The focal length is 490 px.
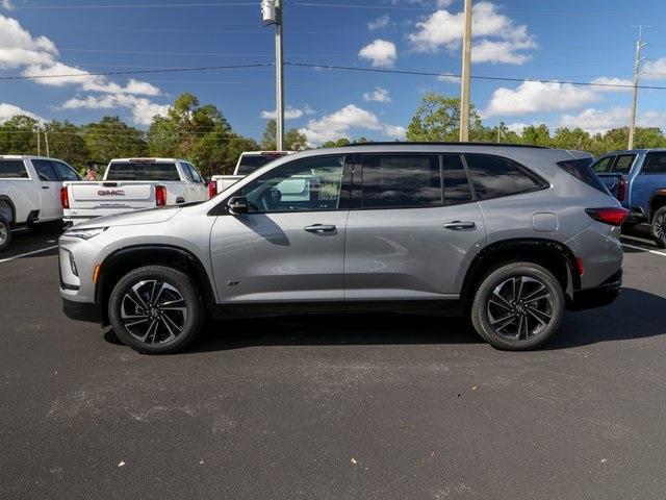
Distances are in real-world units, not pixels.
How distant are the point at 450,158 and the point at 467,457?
255 centimetres

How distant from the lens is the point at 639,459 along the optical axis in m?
2.75

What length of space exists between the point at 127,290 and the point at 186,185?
691cm

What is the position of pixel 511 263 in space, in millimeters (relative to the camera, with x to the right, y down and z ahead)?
(1572, 115, 4352)

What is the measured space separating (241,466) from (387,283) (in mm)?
2018

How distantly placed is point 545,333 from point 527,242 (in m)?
0.84

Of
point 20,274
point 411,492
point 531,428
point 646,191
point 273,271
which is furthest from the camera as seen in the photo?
point 646,191

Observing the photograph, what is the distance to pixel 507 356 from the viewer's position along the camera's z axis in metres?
4.29

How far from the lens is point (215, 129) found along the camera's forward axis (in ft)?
204

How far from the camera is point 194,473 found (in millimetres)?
2656

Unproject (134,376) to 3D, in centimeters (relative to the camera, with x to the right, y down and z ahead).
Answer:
(-156, 100, 389)

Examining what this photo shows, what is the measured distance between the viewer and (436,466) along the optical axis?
8.95 feet

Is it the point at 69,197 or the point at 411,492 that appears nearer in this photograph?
the point at 411,492

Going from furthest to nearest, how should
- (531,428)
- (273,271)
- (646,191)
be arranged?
(646,191) → (273,271) → (531,428)

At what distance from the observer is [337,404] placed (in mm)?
3422

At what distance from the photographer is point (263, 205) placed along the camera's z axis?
4262 millimetres

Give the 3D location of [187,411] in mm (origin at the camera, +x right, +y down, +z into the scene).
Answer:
(-978, 1090, 3328)

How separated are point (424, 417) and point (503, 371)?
107cm

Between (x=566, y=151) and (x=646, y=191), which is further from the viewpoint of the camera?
(x=646, y=191)

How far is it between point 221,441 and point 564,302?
10.2ft

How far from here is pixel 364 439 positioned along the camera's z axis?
2986 millimetres

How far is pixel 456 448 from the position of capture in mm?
2895

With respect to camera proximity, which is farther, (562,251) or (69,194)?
(69,194)
